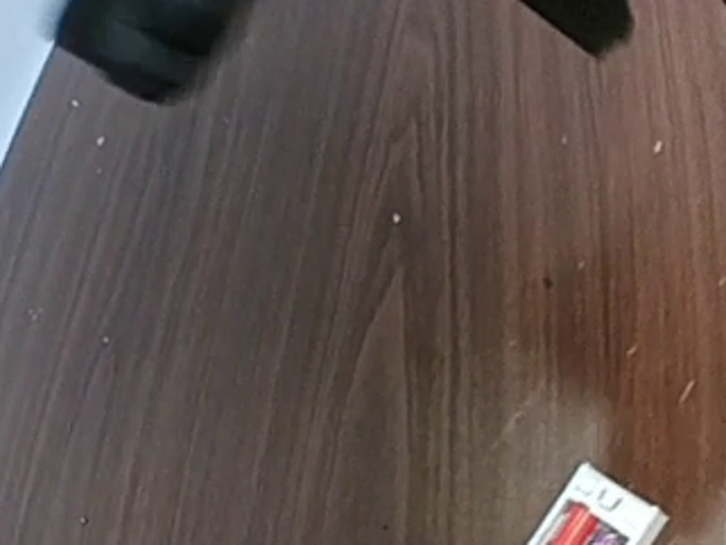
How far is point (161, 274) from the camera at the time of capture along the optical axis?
0.42 meters

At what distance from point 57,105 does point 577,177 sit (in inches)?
19.09

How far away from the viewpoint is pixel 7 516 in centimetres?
40.5

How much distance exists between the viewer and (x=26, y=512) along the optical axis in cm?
39.8

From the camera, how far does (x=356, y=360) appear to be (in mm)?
318

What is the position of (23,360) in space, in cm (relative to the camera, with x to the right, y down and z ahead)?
(-22.4, 5.5, 46.6)

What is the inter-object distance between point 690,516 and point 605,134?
6.22 inches

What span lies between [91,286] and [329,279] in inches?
7.40

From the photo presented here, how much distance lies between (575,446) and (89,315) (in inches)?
12.17

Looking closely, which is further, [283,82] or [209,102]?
[209,102]

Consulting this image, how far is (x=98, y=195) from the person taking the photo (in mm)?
501

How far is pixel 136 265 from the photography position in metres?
0.44

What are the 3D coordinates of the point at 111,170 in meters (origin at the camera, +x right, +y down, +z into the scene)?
(-0.173, -0.072, 0.504)

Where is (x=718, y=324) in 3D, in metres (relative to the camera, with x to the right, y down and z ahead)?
(0.122, 0.016, 0.242)

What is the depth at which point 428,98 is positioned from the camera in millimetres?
366

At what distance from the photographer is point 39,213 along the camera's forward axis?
541 mm

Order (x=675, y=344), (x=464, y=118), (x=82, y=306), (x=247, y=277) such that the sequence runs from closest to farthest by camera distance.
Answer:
(x=675, y=344), (x=464, y=118), (x=247, y=277), (x=82, y=306)

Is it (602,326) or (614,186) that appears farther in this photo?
(614,186)

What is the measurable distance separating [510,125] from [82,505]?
28.8 centimetres

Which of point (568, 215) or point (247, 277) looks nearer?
point (568, 215)

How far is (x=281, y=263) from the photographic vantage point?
1.209 ft

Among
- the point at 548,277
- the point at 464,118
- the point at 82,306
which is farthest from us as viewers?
the point at 82,306

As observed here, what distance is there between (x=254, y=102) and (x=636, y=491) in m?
0.32
